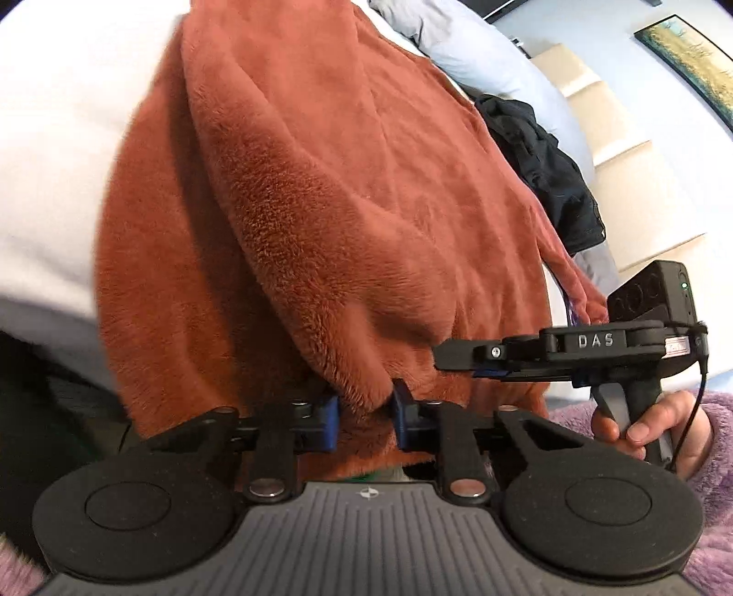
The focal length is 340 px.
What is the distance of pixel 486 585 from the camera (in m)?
0.035

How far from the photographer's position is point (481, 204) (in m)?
0.328

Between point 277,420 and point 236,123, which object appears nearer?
point 277,420

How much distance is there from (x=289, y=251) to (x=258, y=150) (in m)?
0.041

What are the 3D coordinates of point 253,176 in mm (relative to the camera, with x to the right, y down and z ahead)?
(-42, -48, 115)

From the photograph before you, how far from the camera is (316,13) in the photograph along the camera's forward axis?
24.2cm

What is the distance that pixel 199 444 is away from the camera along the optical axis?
0.075m

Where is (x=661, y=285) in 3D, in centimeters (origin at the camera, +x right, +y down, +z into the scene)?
(18.3, -1.3, 15.5)

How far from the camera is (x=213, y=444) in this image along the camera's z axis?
70 mm

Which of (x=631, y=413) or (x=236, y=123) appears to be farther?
(x=631, y=413)

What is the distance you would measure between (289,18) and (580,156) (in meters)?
1.101

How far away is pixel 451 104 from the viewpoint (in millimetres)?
486

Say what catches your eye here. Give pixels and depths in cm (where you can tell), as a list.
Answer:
- lilac fleece sleeve (719, 442)
- grey pillow (477, 60): 64.6 cm
- white bed (60, 151)

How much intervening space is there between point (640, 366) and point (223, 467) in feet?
0.659

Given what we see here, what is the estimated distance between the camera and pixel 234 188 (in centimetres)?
11.6

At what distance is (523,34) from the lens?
61.41 inches

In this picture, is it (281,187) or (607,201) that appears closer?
(281,187)

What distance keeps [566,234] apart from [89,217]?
0.829 meters
